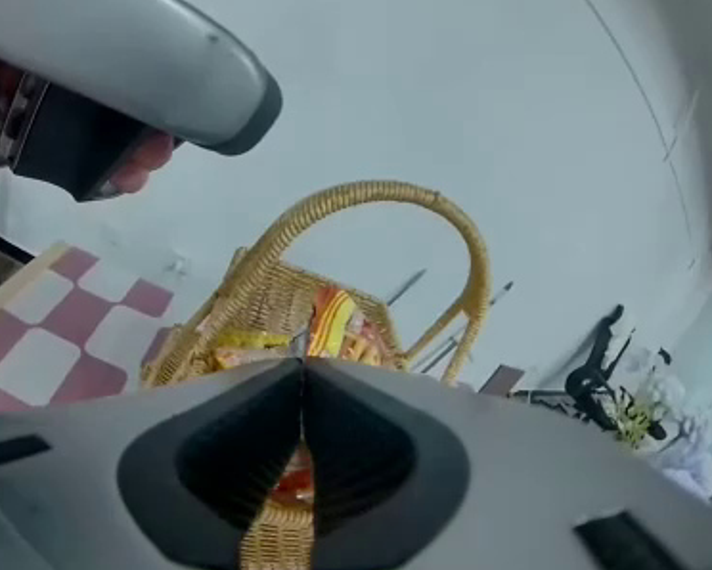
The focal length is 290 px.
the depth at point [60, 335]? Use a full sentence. Point [60, 335] is at a depth of 9.7 in.
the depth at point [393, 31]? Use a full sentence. Point [393, 31] is at a depth of 25.4 in.
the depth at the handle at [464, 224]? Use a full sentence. The handle at [464, 224] is at a depth of 6.0 in.
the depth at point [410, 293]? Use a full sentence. Point [410, 293] is at a depth of 50.6 in.
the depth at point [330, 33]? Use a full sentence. Point [330, 33] is at a depth of 24.1 in.
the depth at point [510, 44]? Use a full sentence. Point [510, 44] is at a depth of 28.8 in.
